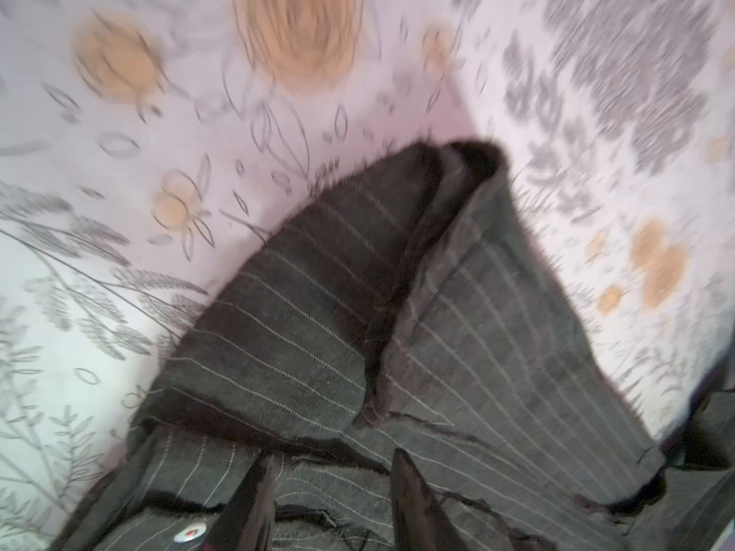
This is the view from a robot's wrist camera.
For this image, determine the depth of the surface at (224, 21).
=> 86mm.
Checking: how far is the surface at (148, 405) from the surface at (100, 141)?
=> 80mm.
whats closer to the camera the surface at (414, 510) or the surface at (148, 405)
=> The surface at (414, 510).
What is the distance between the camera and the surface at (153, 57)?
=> 81mm.
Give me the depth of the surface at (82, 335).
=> 90mm.
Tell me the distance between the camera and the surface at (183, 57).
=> 83mm.
